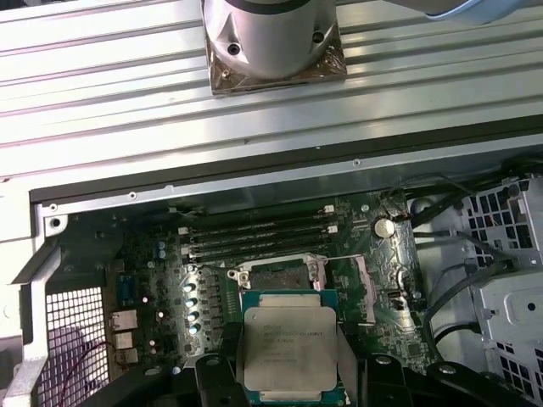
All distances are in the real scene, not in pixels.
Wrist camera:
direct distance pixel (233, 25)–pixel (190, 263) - 23.9 cm
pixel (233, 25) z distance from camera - 33.0 cm
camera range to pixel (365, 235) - 34.6 cm
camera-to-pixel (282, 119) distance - 38.7 cm
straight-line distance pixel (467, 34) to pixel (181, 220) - 38.8 cm
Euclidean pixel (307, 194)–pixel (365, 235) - 7.5 cm
